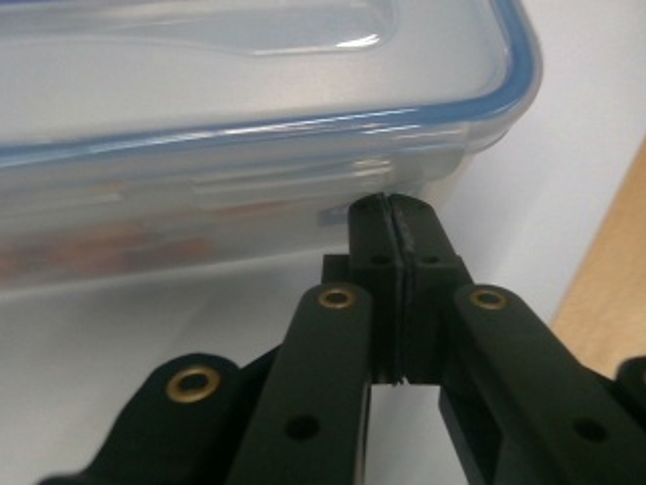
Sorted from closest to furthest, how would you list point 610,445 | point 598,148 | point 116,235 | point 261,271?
point 610,445, point 116,235, point 261,271, point 598,148

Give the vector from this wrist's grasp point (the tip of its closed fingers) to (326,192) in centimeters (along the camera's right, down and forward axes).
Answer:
(-1.8, -1.4, 0.0)

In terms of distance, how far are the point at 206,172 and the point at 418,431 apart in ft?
0.298

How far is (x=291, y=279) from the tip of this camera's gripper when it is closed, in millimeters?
41

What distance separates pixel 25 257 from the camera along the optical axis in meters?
0.124

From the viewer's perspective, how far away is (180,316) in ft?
0.421

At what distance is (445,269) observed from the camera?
83mm

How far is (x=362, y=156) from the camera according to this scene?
9.9 centimetres

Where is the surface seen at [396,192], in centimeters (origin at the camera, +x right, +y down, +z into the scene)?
(2.1, -1.4, 12.0)

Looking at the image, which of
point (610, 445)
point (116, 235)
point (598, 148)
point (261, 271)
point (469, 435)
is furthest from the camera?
point (598, 148)

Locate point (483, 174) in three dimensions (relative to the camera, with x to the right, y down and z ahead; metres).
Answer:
(0.059, -0.025, 0.156)

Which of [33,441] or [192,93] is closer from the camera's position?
[33,441]

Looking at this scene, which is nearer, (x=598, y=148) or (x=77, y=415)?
(x=77, y=415)

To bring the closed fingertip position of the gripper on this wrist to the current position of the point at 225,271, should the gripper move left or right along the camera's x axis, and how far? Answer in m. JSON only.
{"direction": "left", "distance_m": 0.049}

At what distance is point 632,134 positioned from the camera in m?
0.164

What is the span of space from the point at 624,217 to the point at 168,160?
0.559ft

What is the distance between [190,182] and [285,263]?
4.2cm

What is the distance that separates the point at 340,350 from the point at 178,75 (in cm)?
14.4

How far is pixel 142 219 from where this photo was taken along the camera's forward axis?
0.119 m

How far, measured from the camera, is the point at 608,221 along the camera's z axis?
0.547 ft

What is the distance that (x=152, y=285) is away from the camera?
13.3 cm

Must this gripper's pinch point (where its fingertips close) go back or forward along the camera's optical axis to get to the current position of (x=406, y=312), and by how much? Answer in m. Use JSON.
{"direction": "back", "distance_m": 0.025}

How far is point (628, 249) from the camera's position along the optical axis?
0.531 feet

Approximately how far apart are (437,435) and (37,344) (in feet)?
0.390

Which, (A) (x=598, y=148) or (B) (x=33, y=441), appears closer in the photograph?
(B) (x=33, y=441)

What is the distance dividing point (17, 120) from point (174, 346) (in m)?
0.107

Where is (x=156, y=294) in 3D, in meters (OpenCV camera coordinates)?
(-0.048, 0.015, 0.132)
